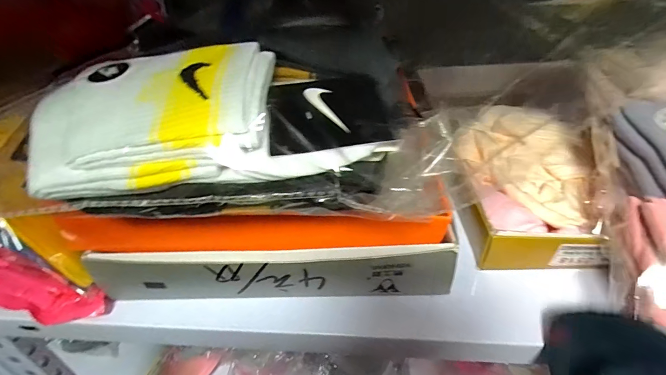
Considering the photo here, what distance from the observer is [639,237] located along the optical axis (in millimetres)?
224

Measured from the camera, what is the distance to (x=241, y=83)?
191 millimetres

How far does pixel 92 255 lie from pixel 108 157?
0.352 ft

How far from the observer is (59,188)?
0.173m

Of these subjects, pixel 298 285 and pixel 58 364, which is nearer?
pixel 298 285

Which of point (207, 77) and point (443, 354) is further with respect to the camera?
point (443, 354)

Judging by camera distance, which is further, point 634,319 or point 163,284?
point 163,284

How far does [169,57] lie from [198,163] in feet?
0.255

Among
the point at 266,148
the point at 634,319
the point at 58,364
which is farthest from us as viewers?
the point at 58,364

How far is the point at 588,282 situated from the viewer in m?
0.268

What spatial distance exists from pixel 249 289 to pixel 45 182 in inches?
5.49

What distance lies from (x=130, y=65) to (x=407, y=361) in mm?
539

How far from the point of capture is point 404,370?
0.560 metres

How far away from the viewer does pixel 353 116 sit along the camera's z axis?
0.791 ft

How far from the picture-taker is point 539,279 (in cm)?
27.7

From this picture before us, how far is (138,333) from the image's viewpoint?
0.274m

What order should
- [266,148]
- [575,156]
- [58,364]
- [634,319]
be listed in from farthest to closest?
1. [58,364]
2. [575,156]
3. [634,319]
4. [266,148]

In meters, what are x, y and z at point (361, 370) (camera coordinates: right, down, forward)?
(0.040, 0.259, 0.514)

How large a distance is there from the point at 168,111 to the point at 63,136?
2.08 inches

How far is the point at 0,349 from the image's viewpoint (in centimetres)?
29.6

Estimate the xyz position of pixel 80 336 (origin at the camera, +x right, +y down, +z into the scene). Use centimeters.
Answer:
(-19.1, 11.2, 27.5)

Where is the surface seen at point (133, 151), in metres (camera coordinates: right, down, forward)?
(-0.094, -0.017, 0.171)

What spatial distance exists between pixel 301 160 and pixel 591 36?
13.9 centimetres
